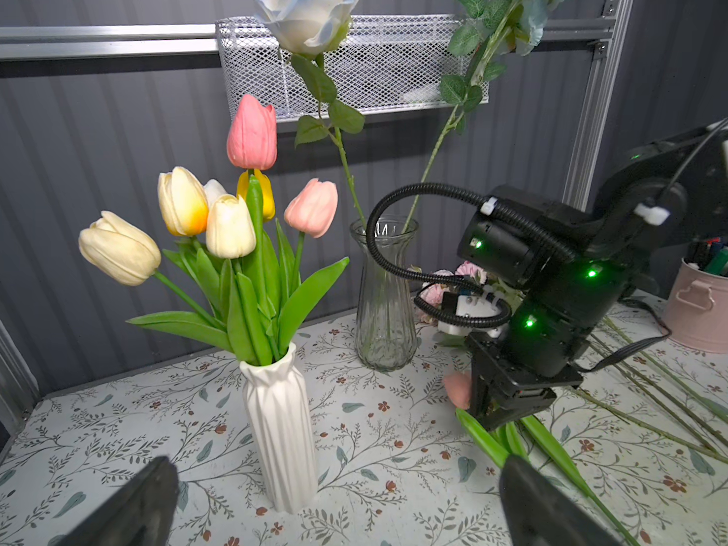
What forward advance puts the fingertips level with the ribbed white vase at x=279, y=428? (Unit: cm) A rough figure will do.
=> 15
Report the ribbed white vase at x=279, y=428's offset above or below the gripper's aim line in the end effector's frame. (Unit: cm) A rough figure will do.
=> 16 down
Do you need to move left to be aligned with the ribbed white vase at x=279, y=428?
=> Yes
